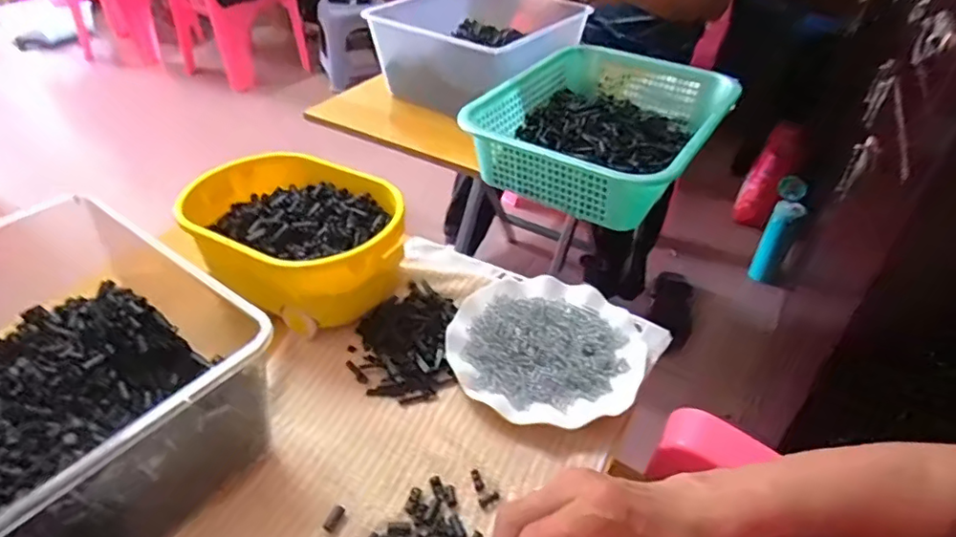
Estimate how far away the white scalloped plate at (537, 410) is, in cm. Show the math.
Opposite edges: (445, 354), (650, 355)
Real size ≈ 19.7 cm
Size in the image = √((650 − 445)² + (355 − 354)²) = 205 px
Focal length ≈ 570 px
Distance from the camera = focal length × real size / size in the image = 570 × 19.7 / 205 = 54.8 cm
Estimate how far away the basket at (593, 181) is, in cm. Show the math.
Opposite edges: (471, 101), (679, 176)
Real size ≈ 32.6 cm
Size in the image = √((679 − 471)² + (176 − 101)²) = 221 px
Distance from the camera = focal length × real size / size in the image = 570 × 32.6 / 221 = 84.1 cm
